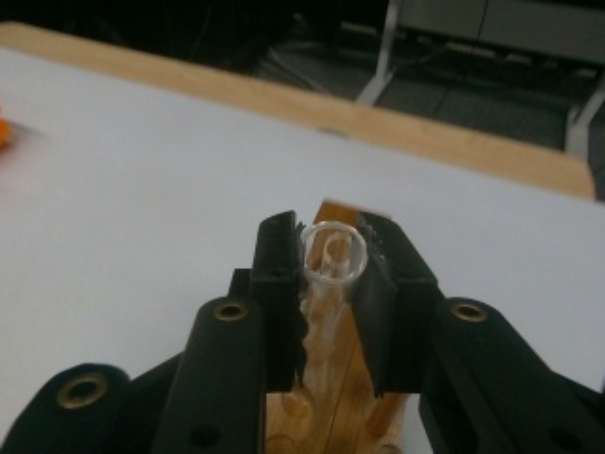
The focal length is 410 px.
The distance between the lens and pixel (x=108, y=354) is 234 millimeters.
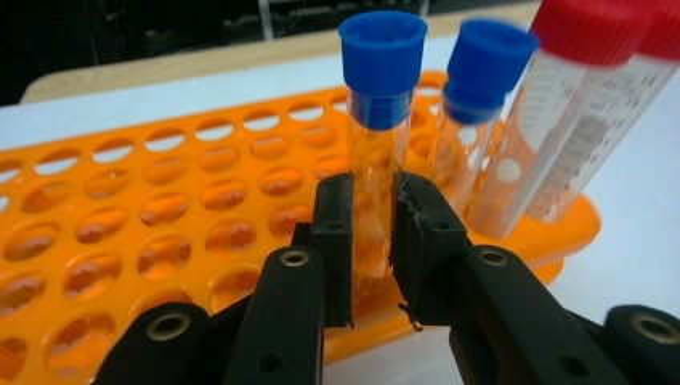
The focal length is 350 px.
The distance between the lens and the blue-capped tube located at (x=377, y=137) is 69 millimeters.
